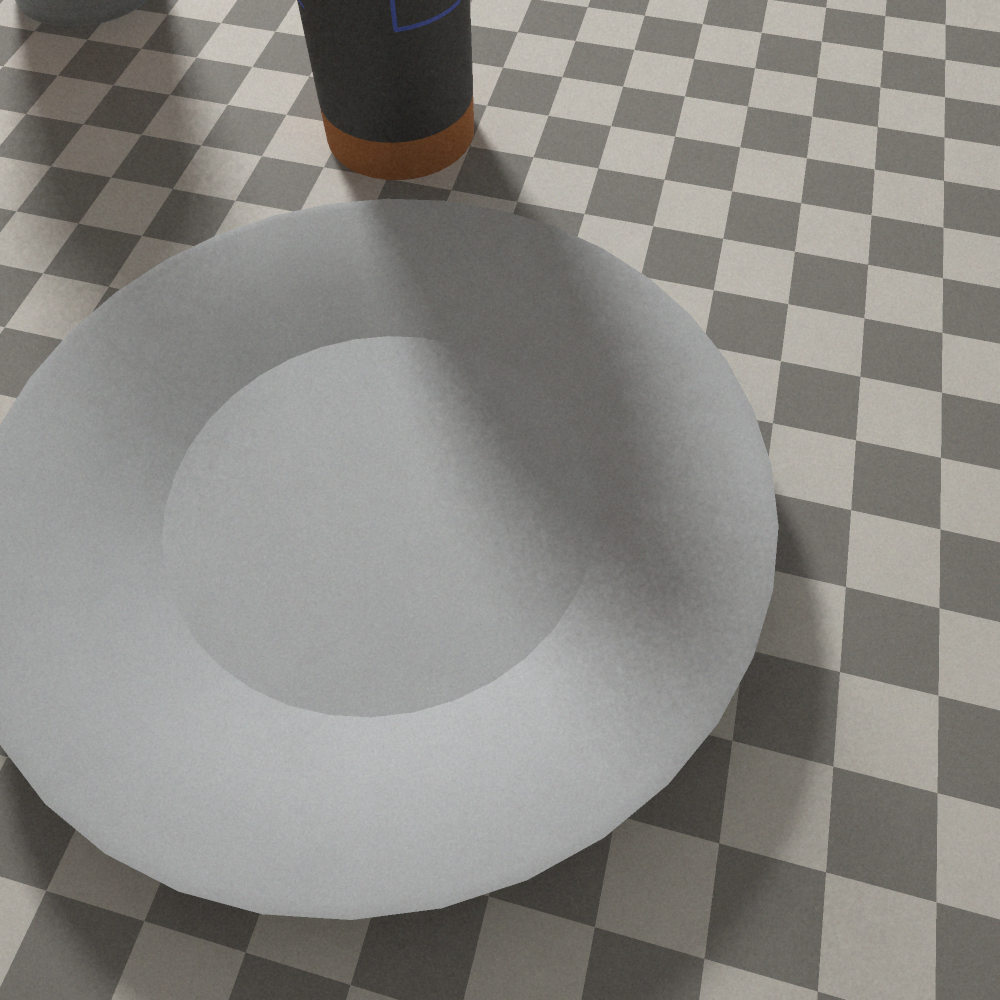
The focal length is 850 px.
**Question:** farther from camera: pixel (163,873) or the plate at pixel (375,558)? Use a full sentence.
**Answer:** Of pixel (163,873) and the plate at pixel (375,558), the more remote from the camera is the plate at pixel (375,558).

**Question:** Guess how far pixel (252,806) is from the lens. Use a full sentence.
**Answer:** From where the picture was taken, pixel (252,806) is about 0.179 m away.

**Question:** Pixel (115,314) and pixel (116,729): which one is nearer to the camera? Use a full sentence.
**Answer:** Of pixel (116,729) and pixel (115,314), the one nearer the lens is pixel (116,729).

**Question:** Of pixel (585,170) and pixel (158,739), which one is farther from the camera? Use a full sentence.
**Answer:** Of pixel (158,739) and pixel (585,170), the more distant from the viewpoint is pixel (585,170).

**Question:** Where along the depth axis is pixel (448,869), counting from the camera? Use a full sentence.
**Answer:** From where the picture was taken, pixel (448,869) is about 0.169 m away.

